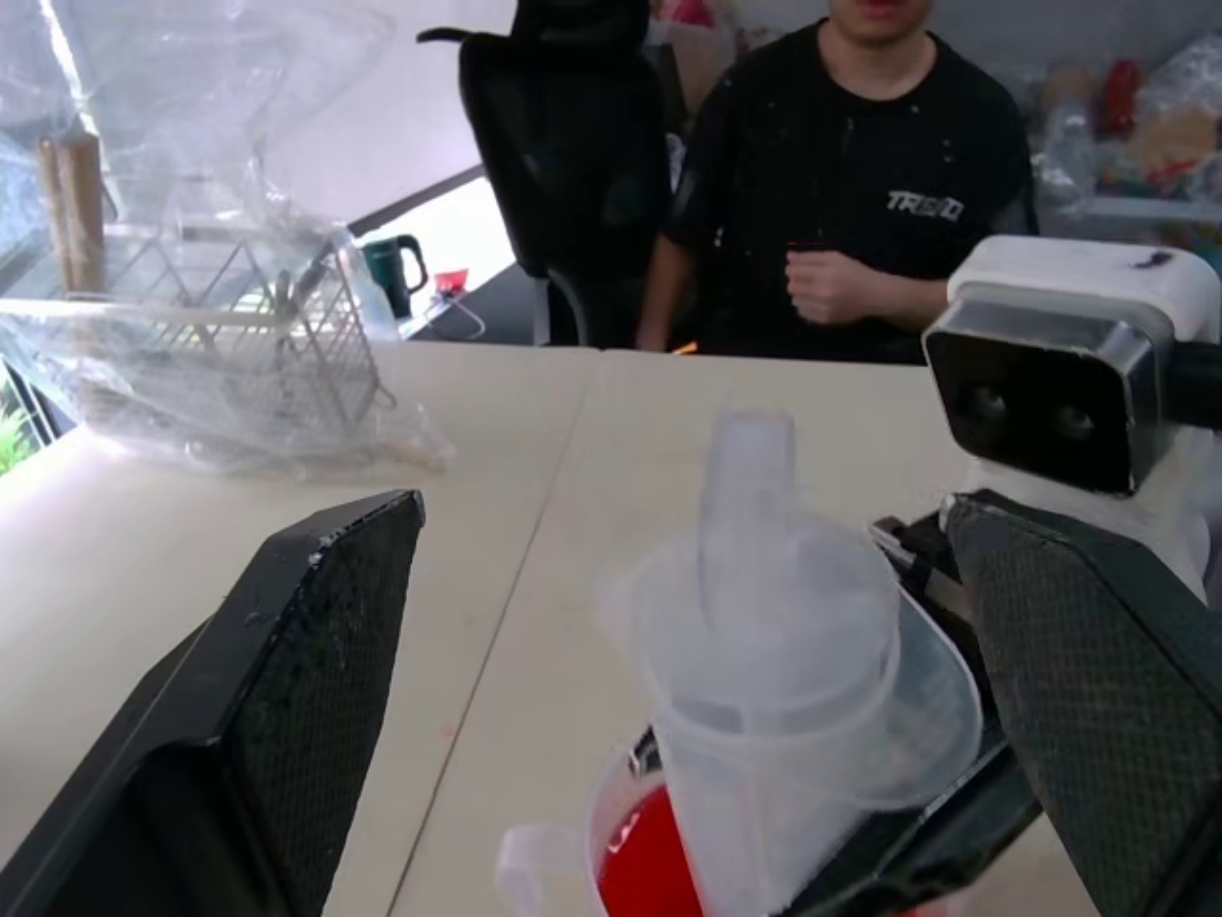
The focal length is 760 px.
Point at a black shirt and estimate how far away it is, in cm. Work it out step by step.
Position in the image: (860, 174)
Opposite edges: (680, 185), (1029, 198)
Size in the image = √((1029 − 680)² + (198 − 185)²) = 349 px
Physical size ≈ 45.6 cm
Depth = focal length × physical size / size in the image = 760 × 45.6 / 349 = 99.3 cm
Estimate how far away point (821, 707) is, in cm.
11.0
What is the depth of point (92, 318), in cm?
40.8
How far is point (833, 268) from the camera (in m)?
0.91
